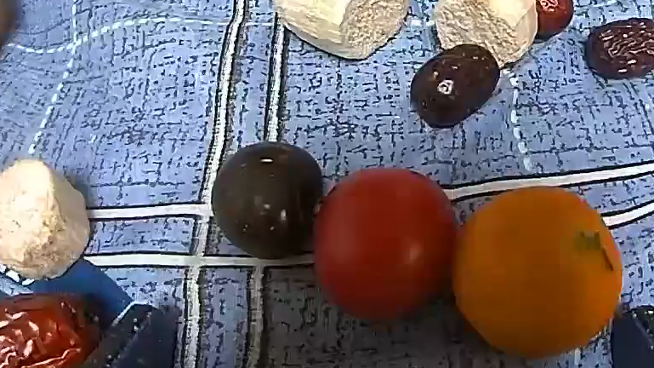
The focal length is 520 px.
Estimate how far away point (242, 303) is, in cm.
11.5
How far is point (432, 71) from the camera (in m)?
0.138
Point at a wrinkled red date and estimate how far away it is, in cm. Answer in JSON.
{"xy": [16, 353], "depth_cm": 8.6}
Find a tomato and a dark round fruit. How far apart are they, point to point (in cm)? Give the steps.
Tomato: at (384, 241), depth ≈ 9.8 cm
Dark round fruit: at (267, 211), depth ≈ 11.1 cm
Difference in the image plane ≈ 2.6 cm
Depth difference = 11.1 − 9.8 = 1.3 cm
Straight-line distance = √(difference in the image plane² + depth difference²) = √(2.6² + 1.3²) = 2.9 cm
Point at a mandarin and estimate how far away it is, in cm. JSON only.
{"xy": [535, 268], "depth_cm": 9.1}
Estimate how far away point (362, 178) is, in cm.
10.7
